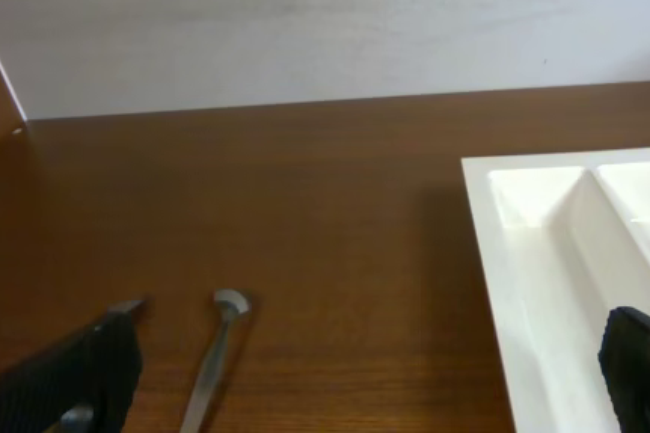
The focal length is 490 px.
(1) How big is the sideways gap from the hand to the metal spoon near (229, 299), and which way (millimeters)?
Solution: left: 100 millimeters
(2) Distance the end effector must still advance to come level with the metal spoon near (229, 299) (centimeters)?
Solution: 19 centimeters
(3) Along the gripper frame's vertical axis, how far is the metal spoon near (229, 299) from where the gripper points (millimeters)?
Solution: down: 161 millimeters
